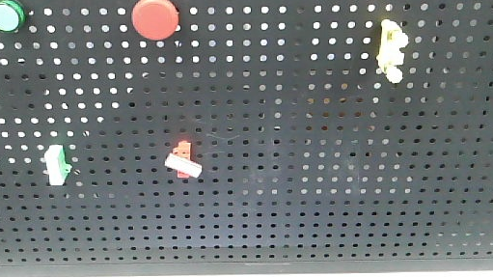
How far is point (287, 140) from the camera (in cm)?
48.2
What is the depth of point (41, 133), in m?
0.474
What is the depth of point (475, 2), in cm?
42.5
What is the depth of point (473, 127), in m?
0.480
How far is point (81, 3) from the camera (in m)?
0.412
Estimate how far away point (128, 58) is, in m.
0.436
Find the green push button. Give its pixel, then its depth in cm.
(6, 15), 40.5 cm
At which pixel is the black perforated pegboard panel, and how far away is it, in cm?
(138, 63), 43.9 cm
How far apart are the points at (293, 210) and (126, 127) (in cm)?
20.4
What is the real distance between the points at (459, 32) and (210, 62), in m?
0.231
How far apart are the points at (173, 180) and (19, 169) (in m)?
0.159
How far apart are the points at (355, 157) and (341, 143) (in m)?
0.024
